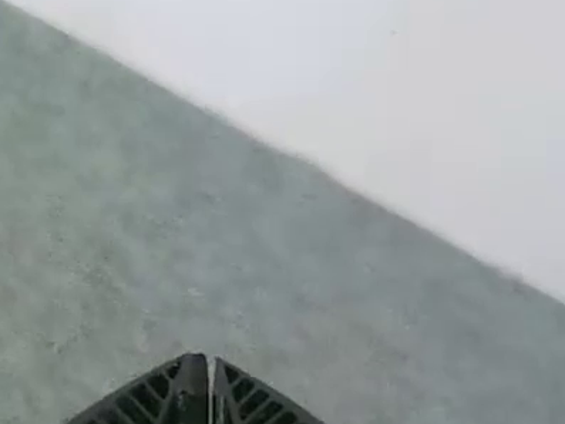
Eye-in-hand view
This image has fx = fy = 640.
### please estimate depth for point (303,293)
40.6 cm.

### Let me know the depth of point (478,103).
49.7 cm.

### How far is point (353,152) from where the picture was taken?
54.4 cm.

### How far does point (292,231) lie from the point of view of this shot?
43.7 cm.

